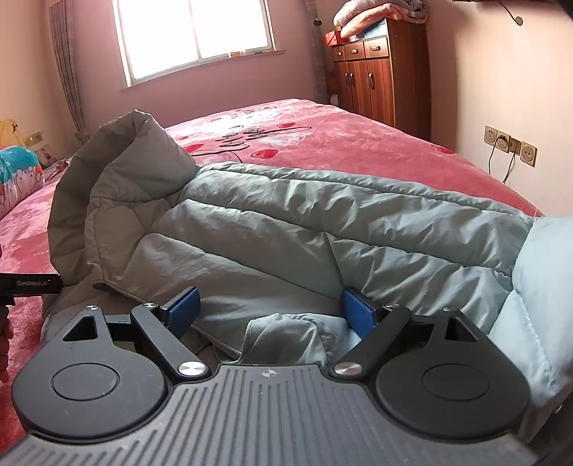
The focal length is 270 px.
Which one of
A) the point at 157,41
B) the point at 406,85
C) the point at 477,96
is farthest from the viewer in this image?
the point at 157,41

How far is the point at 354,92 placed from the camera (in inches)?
75.26

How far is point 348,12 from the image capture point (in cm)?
129.7

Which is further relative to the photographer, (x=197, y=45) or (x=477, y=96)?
(x=197, y=45)

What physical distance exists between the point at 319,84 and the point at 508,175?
1941mm

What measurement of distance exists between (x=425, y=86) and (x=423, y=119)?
9.64 inches

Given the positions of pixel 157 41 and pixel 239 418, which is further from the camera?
pixel 157 41

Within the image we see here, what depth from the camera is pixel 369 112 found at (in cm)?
181.9

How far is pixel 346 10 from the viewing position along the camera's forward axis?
1.321 metres

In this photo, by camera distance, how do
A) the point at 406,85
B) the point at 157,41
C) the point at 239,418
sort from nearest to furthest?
the point at 239,418 < the point at 406,85 < the point at 157,41

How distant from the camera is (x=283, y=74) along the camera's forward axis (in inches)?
88.43

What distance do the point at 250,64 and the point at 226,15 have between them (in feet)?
1.957

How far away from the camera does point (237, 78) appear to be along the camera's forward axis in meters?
2.183

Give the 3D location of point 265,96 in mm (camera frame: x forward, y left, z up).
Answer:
(2339, 164, 1360)

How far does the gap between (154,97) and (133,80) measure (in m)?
0.304

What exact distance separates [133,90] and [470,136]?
276.0 cm

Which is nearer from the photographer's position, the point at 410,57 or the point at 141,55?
the point at 410,57

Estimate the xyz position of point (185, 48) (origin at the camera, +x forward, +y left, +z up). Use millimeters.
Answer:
(1939, 916, 1773)

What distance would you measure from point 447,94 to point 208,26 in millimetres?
2139

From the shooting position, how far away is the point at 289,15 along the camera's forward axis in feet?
6.236

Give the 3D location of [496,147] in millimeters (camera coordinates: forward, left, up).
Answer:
(1063, -1192, 490)

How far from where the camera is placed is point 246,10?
1.858 meters

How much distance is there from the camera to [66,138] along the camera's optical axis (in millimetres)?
1856
